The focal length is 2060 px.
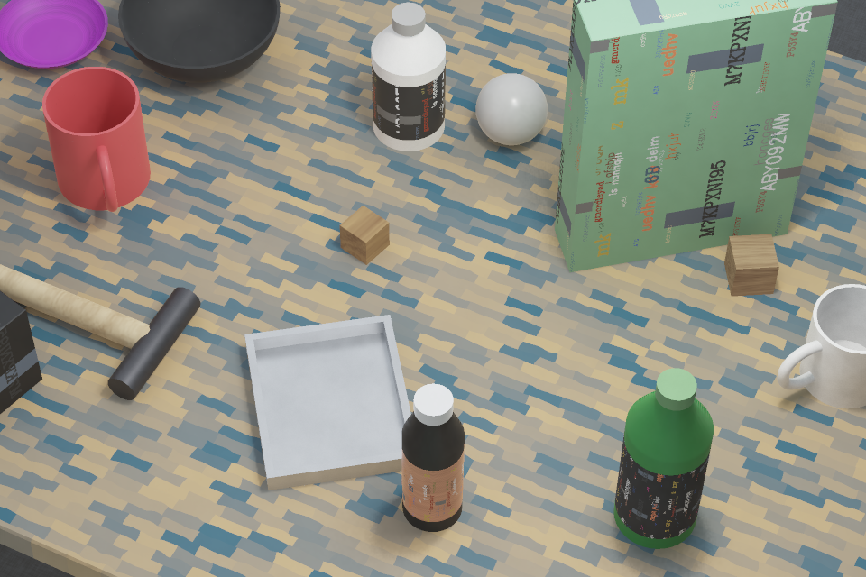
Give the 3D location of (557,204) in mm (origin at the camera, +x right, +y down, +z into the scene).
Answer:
(111, -75, 1828)

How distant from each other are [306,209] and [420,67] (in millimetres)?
167

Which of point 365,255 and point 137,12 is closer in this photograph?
point 365,255

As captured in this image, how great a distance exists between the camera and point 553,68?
6.527 feet

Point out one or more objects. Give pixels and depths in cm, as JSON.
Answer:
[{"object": "hammer", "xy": [110, 325], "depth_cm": 176.0}]

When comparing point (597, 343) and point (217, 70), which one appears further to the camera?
point (217, 70)

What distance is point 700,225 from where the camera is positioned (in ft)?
5.971

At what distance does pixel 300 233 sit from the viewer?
6.091 ft

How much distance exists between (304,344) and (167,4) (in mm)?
433

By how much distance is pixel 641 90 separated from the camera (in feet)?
5.460

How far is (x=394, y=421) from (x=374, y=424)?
0.66 inches

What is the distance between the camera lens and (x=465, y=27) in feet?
6.642

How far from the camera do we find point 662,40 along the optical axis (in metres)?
1.624

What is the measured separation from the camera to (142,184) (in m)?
1.881

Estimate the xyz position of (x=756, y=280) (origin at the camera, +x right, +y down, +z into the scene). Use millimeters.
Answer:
(283, -7, 1800)

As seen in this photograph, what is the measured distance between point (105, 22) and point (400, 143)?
0.322 metres

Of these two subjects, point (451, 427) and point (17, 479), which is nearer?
point (451, 427)

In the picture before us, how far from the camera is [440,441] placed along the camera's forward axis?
1571 millimetres
